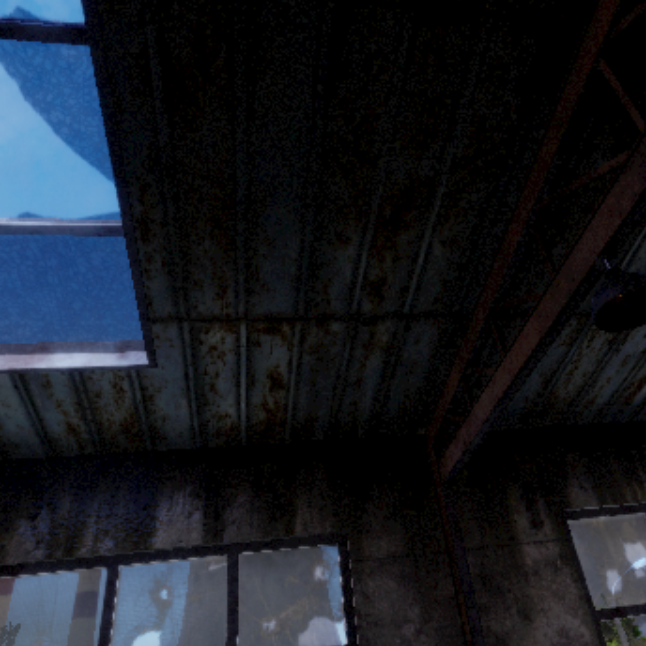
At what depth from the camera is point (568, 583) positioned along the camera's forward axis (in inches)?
248

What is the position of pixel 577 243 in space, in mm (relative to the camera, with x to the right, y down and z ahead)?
(1639, -520, 3672)

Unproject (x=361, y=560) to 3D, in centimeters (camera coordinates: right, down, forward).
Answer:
(43, 236, 628)

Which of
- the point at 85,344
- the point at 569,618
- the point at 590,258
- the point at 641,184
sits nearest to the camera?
the point at 641,184

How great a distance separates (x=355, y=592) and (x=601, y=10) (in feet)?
17.9

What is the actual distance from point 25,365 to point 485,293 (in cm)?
399

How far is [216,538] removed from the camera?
6.30m

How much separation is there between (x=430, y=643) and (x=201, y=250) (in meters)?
4.28

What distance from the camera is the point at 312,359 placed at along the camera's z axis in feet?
19.0

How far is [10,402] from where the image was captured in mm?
5845

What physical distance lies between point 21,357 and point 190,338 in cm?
143

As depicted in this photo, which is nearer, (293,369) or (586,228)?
(586,228)

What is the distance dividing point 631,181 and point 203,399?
439 cm

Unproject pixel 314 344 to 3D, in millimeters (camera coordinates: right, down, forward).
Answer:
(-49, 173, 5616)

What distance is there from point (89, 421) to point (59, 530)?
3.47ft

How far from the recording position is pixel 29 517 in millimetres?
6285

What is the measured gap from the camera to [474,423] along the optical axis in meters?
5.56

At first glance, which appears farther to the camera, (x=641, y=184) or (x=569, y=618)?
(x=569, y=618)

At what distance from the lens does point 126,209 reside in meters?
4.21

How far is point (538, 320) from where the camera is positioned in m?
4.25

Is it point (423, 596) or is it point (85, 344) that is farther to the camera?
point (423, 596)

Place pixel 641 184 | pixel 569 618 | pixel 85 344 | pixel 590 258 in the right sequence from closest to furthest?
pixel 641 184, pixel 590 258, pixel 85 344, pixel 569 618

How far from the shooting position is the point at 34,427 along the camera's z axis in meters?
6.18
